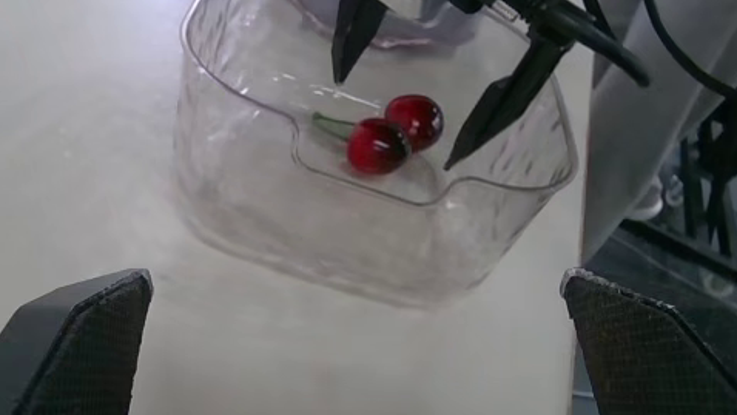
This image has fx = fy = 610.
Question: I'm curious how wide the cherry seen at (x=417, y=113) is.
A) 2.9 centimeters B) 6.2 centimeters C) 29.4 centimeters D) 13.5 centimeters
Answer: A

